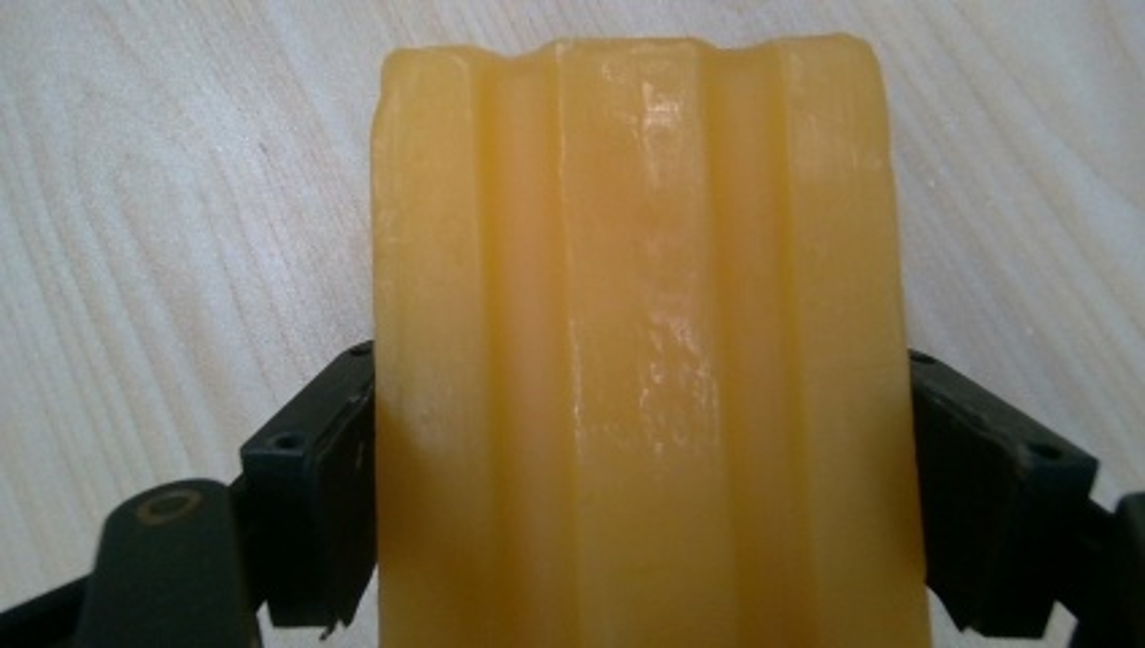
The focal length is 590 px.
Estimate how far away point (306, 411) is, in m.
0.072
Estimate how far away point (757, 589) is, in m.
0.070
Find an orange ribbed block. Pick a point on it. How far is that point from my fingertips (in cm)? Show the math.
Where the fingertips would meet: pixel (617, 368), depth ≈ 11.2 cm
Orange ribbed block: pixel (635, 355), depth ≈ 6.9 cm
Forward = object depth - fingertip depth = 6.9 - 11.2 = -4.3 cm
Right of the fingertips ≈ -0.1 cm
Down from the fingertips ≈ -0.5 cm
Distance = √(forward² + right² + down²) = √((-4.3)² + (-0.1)² + (-0.5)²) = 4.3 cm
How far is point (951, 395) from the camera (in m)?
0.073
